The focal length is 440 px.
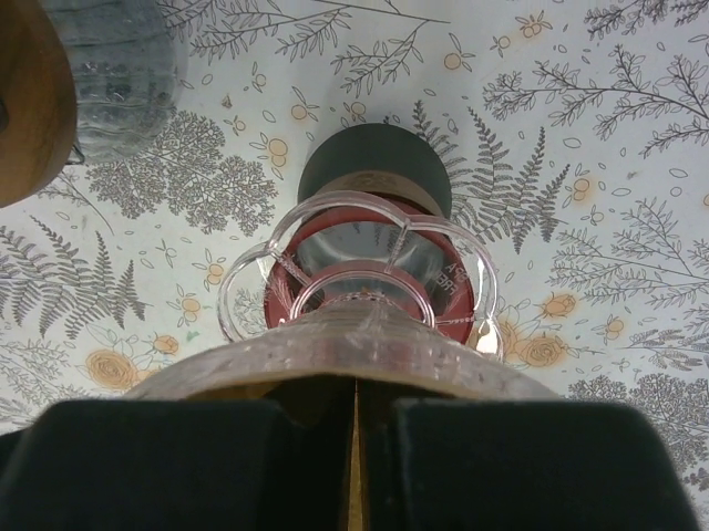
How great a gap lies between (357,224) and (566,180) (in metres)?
0.177

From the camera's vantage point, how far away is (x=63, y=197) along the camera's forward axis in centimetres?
27.7

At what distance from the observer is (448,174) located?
258mm

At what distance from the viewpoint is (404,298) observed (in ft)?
0.439

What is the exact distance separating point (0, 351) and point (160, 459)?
16.16 inches

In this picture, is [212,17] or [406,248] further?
[212,17]

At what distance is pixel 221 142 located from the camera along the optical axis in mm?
256

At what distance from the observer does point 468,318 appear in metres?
0.145

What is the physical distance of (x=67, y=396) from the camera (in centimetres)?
35.6

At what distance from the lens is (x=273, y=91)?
24.2 cm

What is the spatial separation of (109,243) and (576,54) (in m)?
0.306

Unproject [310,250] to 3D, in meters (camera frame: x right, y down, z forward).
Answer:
(-0.015, -0.006, 0.139)

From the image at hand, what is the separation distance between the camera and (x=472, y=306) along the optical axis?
0.468 ft

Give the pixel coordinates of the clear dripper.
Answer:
(360, 337)

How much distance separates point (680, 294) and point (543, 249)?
102mm

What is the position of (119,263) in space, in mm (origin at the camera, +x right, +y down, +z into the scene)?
(-165, -4, 297)

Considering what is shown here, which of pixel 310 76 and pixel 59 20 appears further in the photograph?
pixel 310 76
